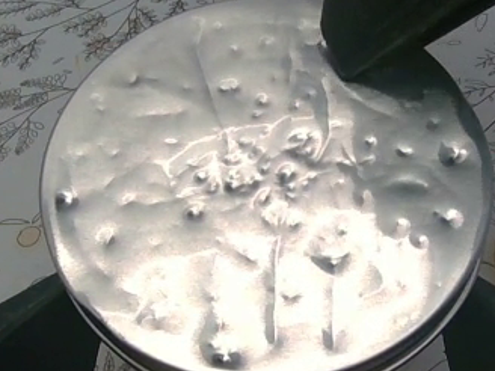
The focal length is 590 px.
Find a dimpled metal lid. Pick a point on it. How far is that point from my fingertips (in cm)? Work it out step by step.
Where the fingertips would meet: at (272, 279), depth ≈ 14.9 cm
Dimpled metal lid: at (267, 225), depth ≈ 10.4 cm
Ahead = object depth − fingertip depth = 10.4 − 14.9 = -4.5 cm
Right of the fingertips ≈ 0.0 cm
Down from the fingertips ≈ -1.5 cm
Total distance = √(ahead² + right² + down²) = √((-4.5)² + 0.0² + (-1.5)²) = 4.7 cm
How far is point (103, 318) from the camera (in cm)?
9.6
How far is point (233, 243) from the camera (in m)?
0.102
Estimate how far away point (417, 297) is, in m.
0.097
